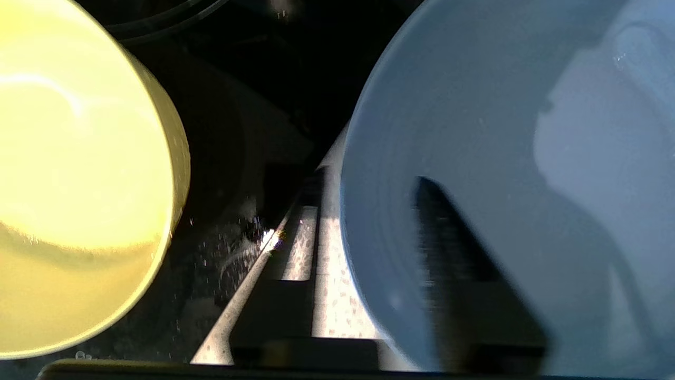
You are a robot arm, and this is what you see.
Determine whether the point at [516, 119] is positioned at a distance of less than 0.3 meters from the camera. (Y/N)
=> Y
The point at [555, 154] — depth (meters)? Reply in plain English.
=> Somewhere near 0.173 meters.
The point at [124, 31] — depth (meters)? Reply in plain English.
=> Depth: 0.148 meters.
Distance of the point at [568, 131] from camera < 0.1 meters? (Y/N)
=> N
